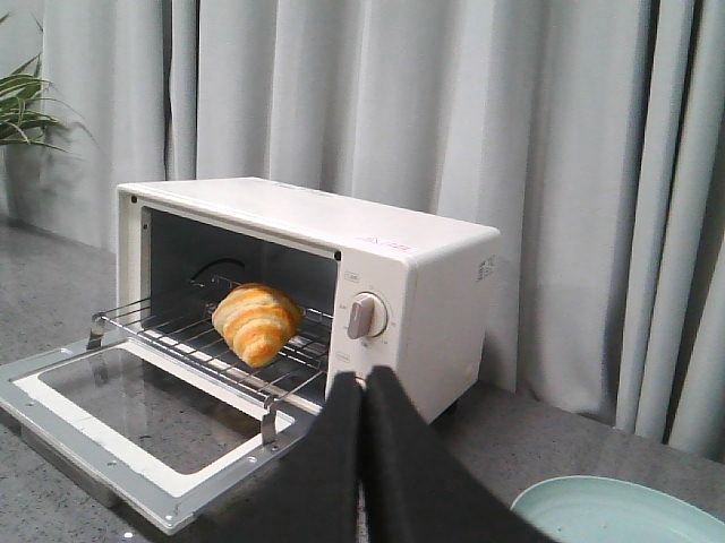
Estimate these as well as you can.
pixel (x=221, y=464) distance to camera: 16.9 inches.
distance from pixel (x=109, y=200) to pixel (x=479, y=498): 42.0 inches.
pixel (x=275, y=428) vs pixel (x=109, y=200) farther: Pixel (x=109, y=200).
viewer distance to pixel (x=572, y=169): 24.8 inches.
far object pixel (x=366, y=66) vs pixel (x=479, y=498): Pixel (x=366, y=66).
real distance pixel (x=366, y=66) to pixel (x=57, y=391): 19.7 inches.
